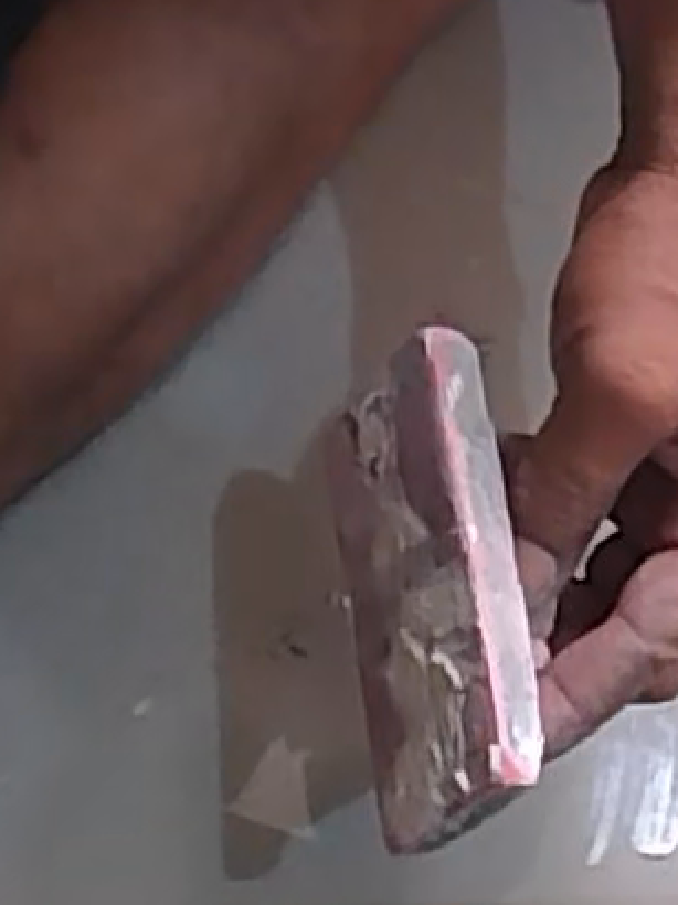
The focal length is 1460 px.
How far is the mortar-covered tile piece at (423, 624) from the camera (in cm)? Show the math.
Opposite edges: (399, 348), (472, 829)
Real span ≈ 12.1 cm
Span in pixels = √((472 - 399)² + (829 - 348)²) = 487 px
Distance from the camera = focal length × real span / span in pixels = 1460 × 12.1 / 487 = 36.3 cm
